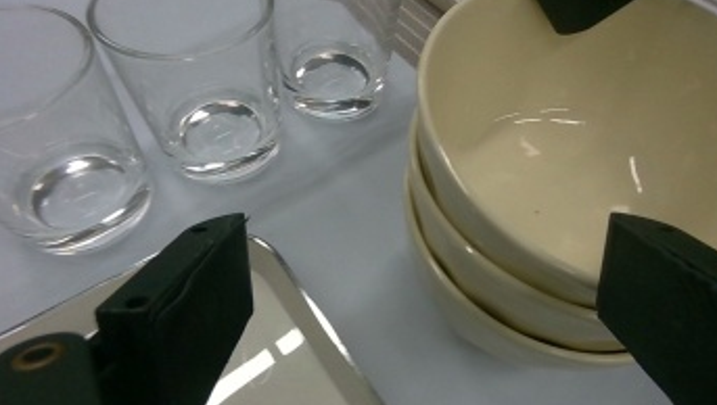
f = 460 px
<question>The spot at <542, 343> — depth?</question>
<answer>Roughly 13.1 cm.</answer>
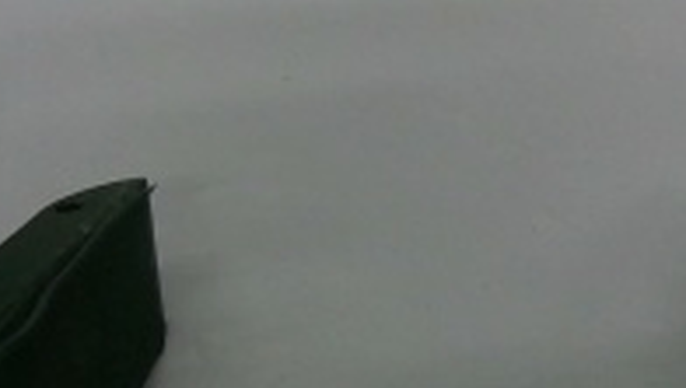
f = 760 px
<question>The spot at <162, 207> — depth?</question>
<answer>Roughly 10.6 cm.</answer>
